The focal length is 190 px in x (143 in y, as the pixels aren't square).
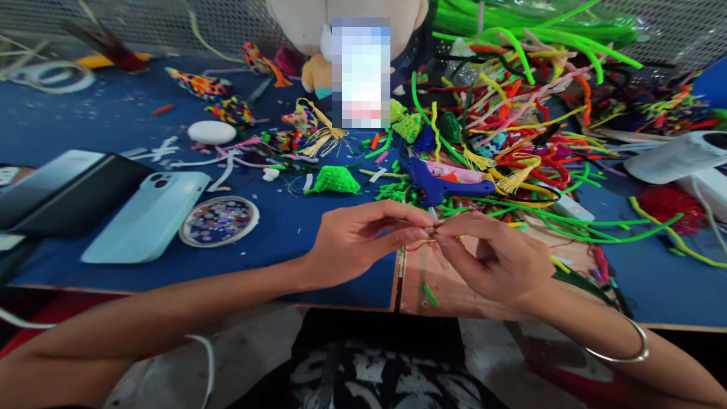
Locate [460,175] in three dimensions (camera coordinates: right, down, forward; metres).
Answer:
(0.154, -0.062, 0.284)

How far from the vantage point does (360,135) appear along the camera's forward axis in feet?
1.14

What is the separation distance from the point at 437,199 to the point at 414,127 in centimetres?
16.5

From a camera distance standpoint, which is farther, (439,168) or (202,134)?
(202,134)

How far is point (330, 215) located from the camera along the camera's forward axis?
140 millimetres

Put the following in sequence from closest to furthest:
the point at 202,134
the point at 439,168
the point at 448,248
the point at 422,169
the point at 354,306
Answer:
the point at 448,248, the point at 354,306, the point at 422,169, the point at 439,168, the point at 202,134

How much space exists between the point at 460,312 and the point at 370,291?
10.4 cm

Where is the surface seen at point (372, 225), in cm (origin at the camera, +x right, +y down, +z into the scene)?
(0.9, 2.5, 17.7)

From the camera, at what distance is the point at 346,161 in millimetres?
313

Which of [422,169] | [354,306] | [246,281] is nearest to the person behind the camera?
[246,281]

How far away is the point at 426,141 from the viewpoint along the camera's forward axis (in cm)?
29.8

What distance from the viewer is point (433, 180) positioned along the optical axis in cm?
25.1

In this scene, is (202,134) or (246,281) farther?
(202,134)

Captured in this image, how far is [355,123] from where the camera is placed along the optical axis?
0.40m

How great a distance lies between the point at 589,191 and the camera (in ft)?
0.84

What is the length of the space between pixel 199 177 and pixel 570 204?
530 millimetres

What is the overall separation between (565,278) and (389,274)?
221 mm

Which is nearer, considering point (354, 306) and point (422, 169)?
point (354, 306)

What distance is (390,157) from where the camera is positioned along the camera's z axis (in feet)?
1.03

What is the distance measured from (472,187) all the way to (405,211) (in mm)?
164

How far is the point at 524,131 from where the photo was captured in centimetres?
27.1

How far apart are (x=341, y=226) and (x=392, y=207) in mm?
39

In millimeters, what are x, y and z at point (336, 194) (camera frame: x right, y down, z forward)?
(-37, -19, 290)
